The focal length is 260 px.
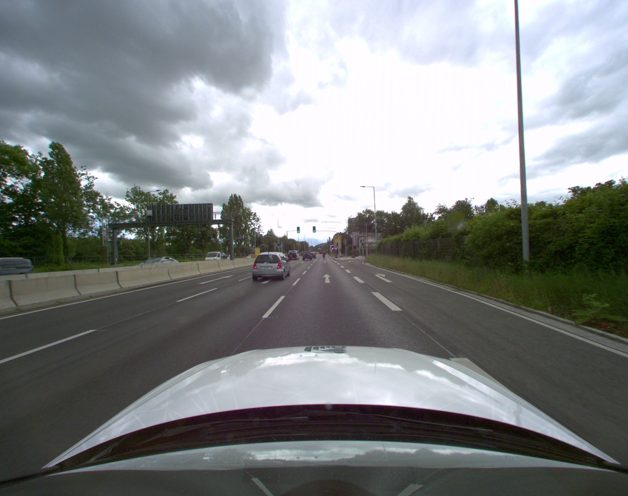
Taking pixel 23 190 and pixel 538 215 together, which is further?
pixel 23 190

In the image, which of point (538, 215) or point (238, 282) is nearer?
point (538, 215)

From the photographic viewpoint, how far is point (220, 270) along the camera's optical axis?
2127cm

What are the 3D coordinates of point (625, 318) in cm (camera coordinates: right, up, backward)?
(595, -132, -469)

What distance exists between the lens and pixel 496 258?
972 cm

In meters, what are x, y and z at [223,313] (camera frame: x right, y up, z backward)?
(-2.28, -1.65, -6.58)

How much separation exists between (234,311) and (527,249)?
10701 millimetres

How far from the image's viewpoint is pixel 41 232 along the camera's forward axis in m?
31.2

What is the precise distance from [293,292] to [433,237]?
13.4 m

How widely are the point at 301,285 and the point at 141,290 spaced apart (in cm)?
667

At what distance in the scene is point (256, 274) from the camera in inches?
528

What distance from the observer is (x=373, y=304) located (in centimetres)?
735

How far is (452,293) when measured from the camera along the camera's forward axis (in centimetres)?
885

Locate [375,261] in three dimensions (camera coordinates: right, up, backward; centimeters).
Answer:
(706, -157, -2884)

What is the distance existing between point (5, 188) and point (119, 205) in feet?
40.0

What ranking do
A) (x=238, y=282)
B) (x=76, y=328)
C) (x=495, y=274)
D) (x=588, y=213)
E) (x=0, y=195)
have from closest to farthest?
(x=76, y=328), (x=588, y=213), (x=495, y=274), (x=238, y=282), (x=0, y=195)

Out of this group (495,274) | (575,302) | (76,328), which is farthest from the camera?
(495,274)

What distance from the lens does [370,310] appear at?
6.59 metres

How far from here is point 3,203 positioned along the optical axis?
2958 centimetres

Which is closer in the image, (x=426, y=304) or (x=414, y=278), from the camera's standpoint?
(x=426, y=304)

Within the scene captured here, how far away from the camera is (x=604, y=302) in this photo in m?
5.31

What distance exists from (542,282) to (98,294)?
14512 mm

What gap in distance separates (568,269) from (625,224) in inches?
68.3
